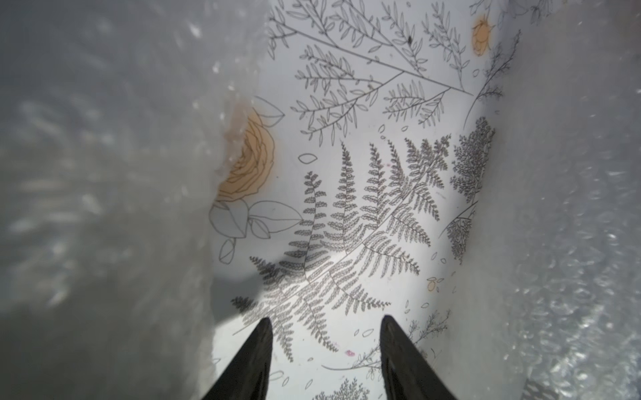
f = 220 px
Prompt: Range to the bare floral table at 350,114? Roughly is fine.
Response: 4 inches

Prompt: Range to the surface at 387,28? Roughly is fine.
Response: 5 inches

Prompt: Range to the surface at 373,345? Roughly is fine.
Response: 6 inches

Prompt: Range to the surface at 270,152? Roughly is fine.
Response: 4 inches

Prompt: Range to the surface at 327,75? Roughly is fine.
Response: 4 inches

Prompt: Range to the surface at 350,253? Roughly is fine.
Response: 5 inches

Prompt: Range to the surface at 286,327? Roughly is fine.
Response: 5 inches

